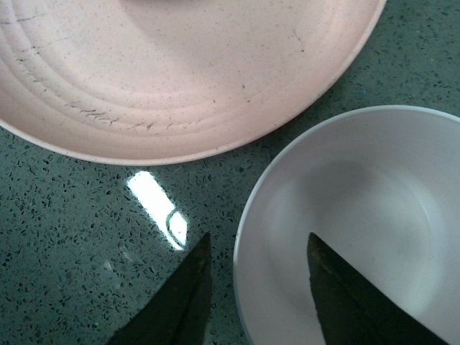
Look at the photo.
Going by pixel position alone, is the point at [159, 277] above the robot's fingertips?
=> no
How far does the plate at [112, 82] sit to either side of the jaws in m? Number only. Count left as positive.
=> 0.070
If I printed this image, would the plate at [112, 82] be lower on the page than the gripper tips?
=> no
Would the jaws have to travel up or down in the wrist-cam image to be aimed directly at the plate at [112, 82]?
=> up
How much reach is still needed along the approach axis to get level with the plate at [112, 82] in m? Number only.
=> 0.079
